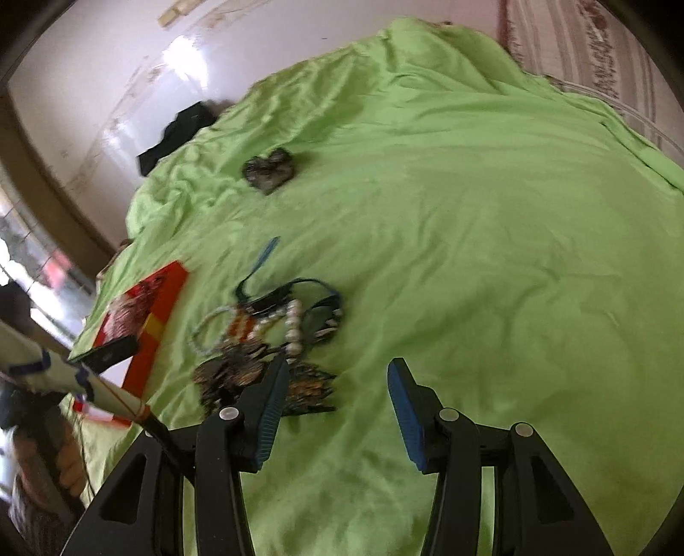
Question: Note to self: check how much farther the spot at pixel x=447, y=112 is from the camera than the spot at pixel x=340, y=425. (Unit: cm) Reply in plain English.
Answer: The spot at pixel x=447, y=112 sits 14.5cm further back.

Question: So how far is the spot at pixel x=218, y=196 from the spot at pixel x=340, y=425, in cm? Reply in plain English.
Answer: About 57.3cm.

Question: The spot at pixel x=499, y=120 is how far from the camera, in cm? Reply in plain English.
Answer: It's roughly 23.0cm from the lens.

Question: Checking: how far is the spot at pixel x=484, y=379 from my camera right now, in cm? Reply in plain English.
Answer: Its depth is about 11.3cm.

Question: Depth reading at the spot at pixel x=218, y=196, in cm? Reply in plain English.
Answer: 53.4cm from the camera.

